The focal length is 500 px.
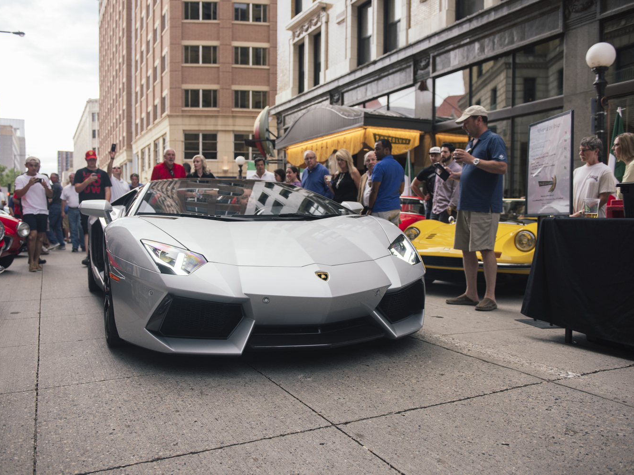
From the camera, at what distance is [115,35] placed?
57725 mm

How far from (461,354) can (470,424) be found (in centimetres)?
106

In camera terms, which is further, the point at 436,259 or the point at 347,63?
the point at 347,63

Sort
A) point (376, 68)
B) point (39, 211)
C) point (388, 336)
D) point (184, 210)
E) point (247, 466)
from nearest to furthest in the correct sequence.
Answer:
point (247, 466) < point (388, 336) < point (184, 210) < point (39, 211) < point (376, 68)

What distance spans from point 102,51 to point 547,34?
75.3m

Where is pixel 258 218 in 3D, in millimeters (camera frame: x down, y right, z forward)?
(-126, -399, 3427)

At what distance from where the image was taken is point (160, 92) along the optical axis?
36246 millimetres

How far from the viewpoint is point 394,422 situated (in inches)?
82.6

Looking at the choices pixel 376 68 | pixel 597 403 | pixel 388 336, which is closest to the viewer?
pixel 597 403

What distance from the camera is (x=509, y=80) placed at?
1169 cm

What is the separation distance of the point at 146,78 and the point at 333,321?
42820 mm

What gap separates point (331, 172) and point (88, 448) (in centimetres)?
873

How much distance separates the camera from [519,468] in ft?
5.70

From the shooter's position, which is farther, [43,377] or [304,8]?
[304,8]

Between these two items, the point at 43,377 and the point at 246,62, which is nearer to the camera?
the point at 43,377

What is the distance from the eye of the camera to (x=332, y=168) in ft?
30.9

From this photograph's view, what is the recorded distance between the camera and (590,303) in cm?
316

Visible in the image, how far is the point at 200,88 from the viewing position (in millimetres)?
33454

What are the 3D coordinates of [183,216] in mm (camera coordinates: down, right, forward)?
(-143, -891, 3343)

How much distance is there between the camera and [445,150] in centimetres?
639

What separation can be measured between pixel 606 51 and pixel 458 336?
5.95m

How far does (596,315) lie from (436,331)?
3.42 feet

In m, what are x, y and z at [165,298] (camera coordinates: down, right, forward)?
(0.31, -0.78, 2.57)
